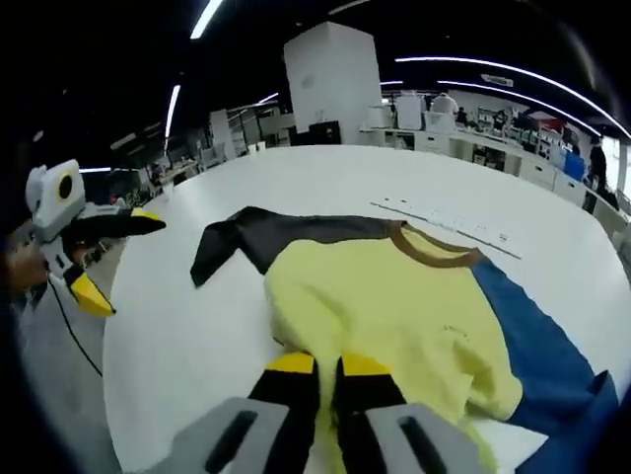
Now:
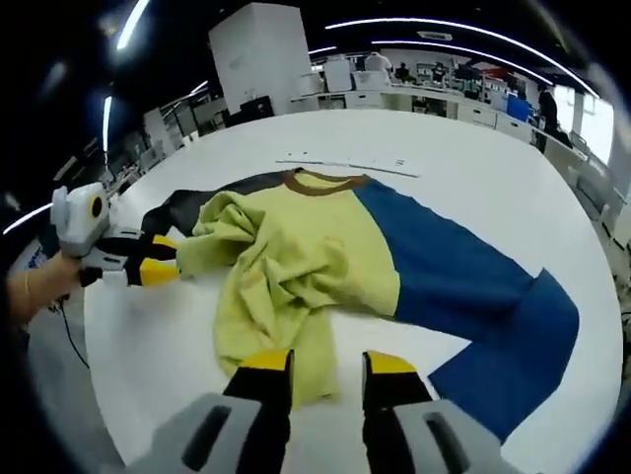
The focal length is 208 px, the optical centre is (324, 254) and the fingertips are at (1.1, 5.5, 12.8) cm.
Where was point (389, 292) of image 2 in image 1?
[512, 401]
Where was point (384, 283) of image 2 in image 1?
[509, 393]
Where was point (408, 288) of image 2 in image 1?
[527, 398]
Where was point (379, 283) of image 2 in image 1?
[502, 391]
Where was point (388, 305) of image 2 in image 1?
[507, 413]
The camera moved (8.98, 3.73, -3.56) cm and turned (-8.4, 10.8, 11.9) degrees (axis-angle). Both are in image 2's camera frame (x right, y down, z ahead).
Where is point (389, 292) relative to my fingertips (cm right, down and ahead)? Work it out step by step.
In image 1: (512, 401)
Lens distortion: too large to triangulate
Estimated depth ≈ 14.7 cm
Right of the camera ≈ 4.8 cm
Down from the camera ≈ 2.8 cm
Offset = (right, down, depth) − fingertips = (4.8, 2.8, 14.7) − (1.1, 5.5, 12.8) = (3.7, -2.7, 1.9) cm
Would the fingertips close on that exact spot? no
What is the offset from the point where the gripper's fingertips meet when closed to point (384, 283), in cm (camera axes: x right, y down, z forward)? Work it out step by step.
In image 1: (509, 393)
Lens distortion: too large to triangulate
Estimated depth ≈ 15.2 cm
Right of the camera = (x − centre x) × depth / focal length = (384 − 324) × 15.2 / 208 = 4.4 cm
Down from the camera = (y − centre y) × depth / focal length = (283 − 254) × 15.2 / 208 = 2.1 cm
Offset = (right, down, depth) − fingertips = (4.4, 2.1, 15.2) − (1.1, 5.5, 12.8) = (3.3, -3.4, 2.4) cm
Would the fingertips close on that exact spot? no
